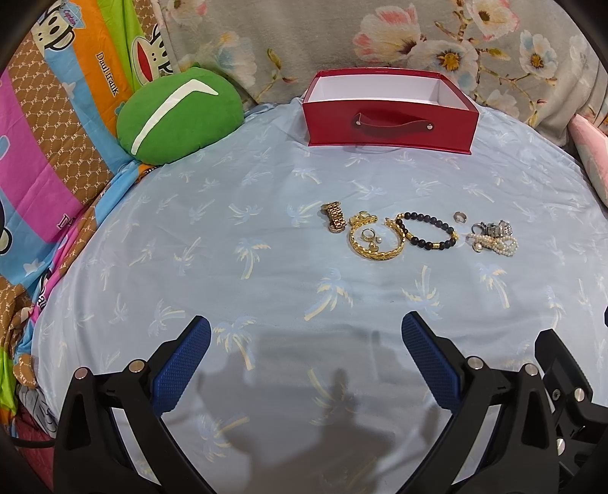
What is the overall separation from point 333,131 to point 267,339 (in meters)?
0.364

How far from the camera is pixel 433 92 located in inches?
17.54

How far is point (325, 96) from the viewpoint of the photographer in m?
0.538

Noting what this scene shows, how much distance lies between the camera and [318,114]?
0.366 meters

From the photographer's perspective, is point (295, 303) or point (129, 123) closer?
point (295, 303)

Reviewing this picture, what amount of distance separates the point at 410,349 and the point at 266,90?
716 millimetres

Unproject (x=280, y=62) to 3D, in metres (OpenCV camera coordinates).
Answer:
(-0.063, -0.498, 0.489)

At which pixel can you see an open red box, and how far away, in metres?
(389,124), 0.349 metres

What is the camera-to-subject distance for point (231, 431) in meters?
0.132

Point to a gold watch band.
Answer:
[335, 220]

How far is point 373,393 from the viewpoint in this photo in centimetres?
14.2

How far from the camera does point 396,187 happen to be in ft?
0.982

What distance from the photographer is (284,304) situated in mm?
205

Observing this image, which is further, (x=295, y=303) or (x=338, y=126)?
(x=338, y=126)

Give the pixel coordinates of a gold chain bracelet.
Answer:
(378, 256)

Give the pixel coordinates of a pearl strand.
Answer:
(493,243)

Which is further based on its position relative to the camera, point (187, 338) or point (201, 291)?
point (201, 291)

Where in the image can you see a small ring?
(458, 217)

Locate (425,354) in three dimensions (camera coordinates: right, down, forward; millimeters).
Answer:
(51, 45, 81)

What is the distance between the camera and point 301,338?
18.1 cm

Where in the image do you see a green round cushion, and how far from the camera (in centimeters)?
(178,116), 45.9 centimeters

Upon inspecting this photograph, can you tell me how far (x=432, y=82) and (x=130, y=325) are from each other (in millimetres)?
768

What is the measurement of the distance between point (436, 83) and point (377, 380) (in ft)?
2.143
